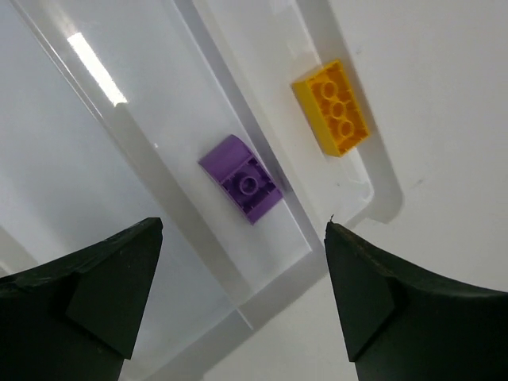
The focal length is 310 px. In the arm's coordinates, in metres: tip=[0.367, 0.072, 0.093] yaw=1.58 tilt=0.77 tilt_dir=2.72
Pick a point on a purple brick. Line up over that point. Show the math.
Purple brick: at (241, 185)
Where the gripper would land: (202, 195)
Offset right in the image ≈ 0.023 m
Offset up in the image ≈ 0.009 m
Image right, in the arm's axes = (cos(yaw), sin(yaw)) = (cos(1.58), sin(1.58)) = (-0.009, 1.000)
Image up, in the arm's axes = (-sin(yaw), cos(yaw)) = (-1.000, -0.009)
Move = offset right · image right + offset up · image up = 0.023 · (-0.009, 1.000) + 0.009 · (-1.000, -0.009) = (-0.009, 0.023) m
New position = tip + move = (0.367, 0.072) + (-0.009, 0.023) = (0.358, 0.095) m
Length of the move = √((-0.009)² + 0.023²) = 0.025 m
Lined up to begin with (within 0.02 m)? 0.025 ≥ 0.02, so no
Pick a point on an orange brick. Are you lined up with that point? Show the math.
Orange brick: at (332, 107)
Where the gripper would land: (202, 195)
Offset right in the image ≈ 0.099 m
Offset up in the image ≈ 0.063 m
Image right, in the arm's axes = (cos(yaw), sin(yaw)) = (cos(1.58), sin(1.58)) = (-0.009, 1.000)
Image up, in the arm's axes = (-sin(yaw), cos(yaw)) = (-1.000, -0.009)
Move = offset right · image right + offset up · image up = 0.099 · (-0.009, 1.000) + 0.063 · (-1.000, -0.009) = (-0.064, 0.098) m
New position = tip + move = (0.367, 0.072) + (-0.064, 0.098) = (0.303, 0.170) m
Length of the move = √((-0.064)² + 0.098²) = 0.117 m
Lined up (within 0.02 m)? 0.117 ≥ 0.02, so no
